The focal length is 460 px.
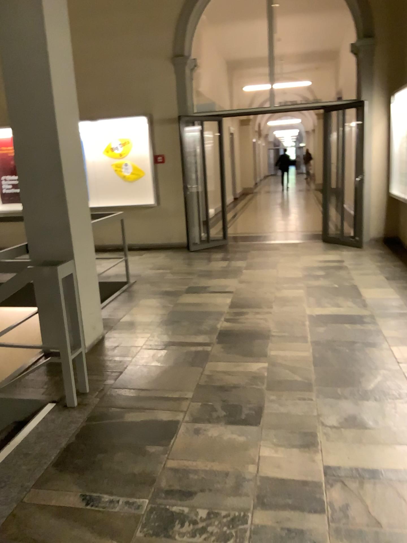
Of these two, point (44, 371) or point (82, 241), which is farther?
point (82, 241)

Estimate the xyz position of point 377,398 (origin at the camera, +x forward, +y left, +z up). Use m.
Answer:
(2.73, -1.03, -0.77)

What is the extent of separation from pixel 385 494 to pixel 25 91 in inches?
129

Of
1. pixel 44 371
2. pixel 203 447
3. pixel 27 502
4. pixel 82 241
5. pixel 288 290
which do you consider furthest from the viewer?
pixel 288 290

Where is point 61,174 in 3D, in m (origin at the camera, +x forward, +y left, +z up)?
(3.36, 1.05, 0.70)

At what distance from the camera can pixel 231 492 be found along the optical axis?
2033 mm

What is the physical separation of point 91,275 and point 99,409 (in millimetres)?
1349

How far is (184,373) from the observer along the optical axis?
320 centimetres

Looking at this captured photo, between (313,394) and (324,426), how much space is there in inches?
13.6

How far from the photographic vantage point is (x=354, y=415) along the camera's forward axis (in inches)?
101

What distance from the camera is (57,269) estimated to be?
2.72 m

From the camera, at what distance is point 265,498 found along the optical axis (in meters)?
1.99

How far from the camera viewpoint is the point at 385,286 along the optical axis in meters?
4.88

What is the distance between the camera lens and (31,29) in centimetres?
310

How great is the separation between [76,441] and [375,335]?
241 cm

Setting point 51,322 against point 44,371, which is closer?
point 51,322

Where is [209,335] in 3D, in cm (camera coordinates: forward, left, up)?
(386, -5, -55)

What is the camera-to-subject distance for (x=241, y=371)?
125 inches

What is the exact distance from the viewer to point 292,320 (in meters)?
4.09

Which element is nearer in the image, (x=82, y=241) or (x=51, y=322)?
(x=51, y=322)

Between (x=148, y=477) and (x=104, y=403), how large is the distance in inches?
31.4

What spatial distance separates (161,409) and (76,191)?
187 cm

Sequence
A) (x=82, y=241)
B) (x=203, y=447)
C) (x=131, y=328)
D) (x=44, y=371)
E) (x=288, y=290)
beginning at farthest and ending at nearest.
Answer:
(x=288, y=290), (x=131, y=328), (x=82, y=241), (x=44, y=371), (x=203, y=447)
